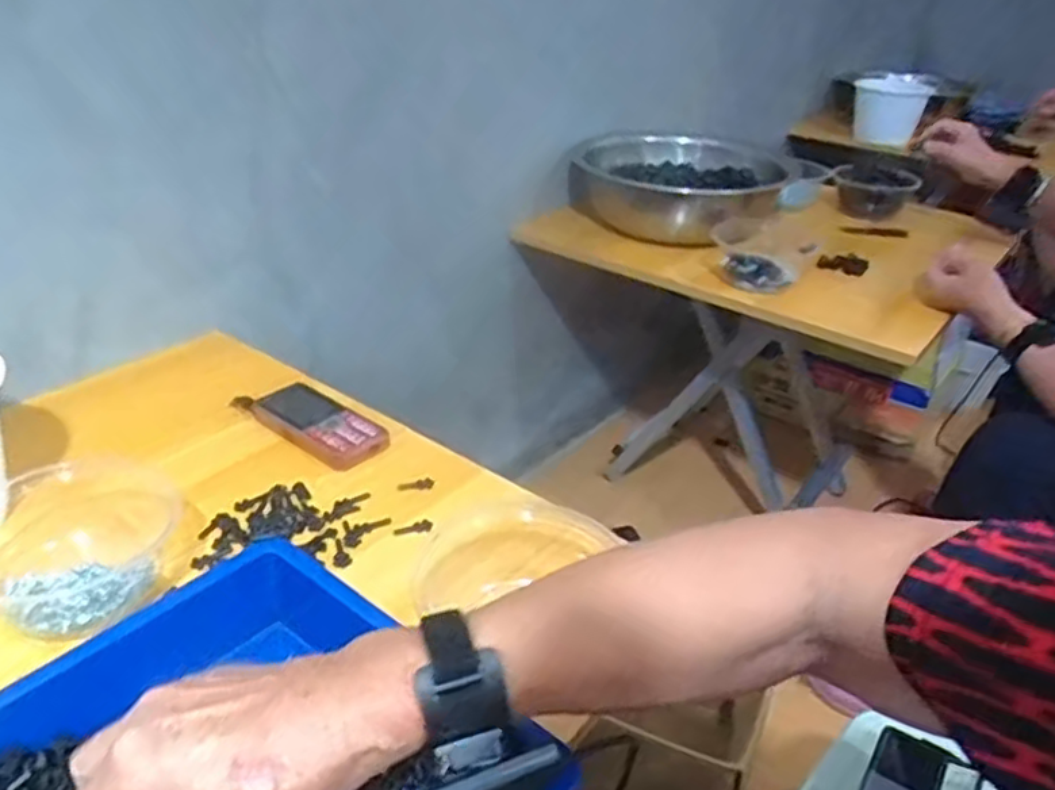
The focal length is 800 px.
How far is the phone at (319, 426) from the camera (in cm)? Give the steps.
Edge pixels: (265, 396), (373, 456)
Physical size parallel to the image plane ≈ 11.1 cm
Apparent size = √((373 − 265)² + (456 − 396)²) = 124 px
Depth = focal length × physical size / apparent size = 800 × 11.1 / 124 = 71.6 cm
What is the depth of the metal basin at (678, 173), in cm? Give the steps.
Edge pixels: (568, 177), (797, 177)
Physical size parallel to the image plane ≈ 37.1 cm
Apparent size = 797 − 568 = 229 px
Depth = focal length × physical size / apparent size = 800 × 37.1 / 229 = 129.6 cm
